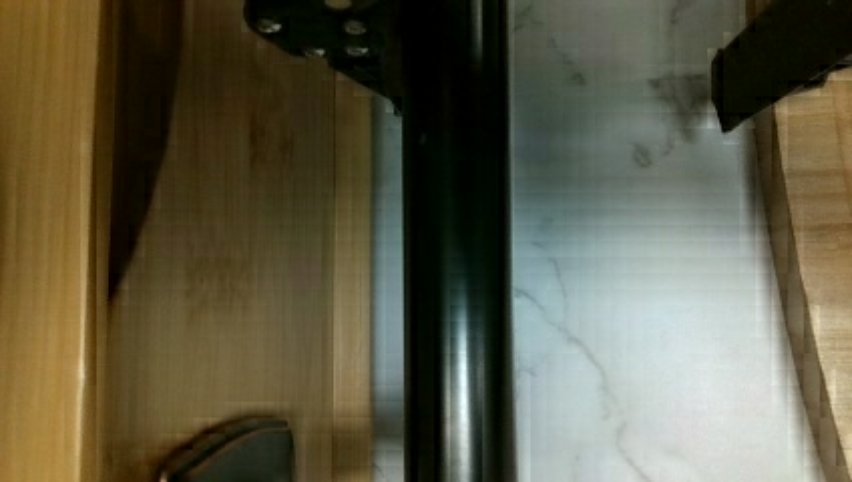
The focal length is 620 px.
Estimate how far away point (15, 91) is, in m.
0.087
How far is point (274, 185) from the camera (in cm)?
15.2
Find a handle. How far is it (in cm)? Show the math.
Position in the image: (457, 262)
Opposite edges: (405, 241), (510, 240)
Size in the image = √((510 - 405)² + (241 - 240)²) = 105 px
True size ≈ 2.0 cm
Depth = focal length · true size / size in the image = 620 · 2.0 / 105 = 11.8 cm
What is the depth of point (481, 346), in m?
0.115
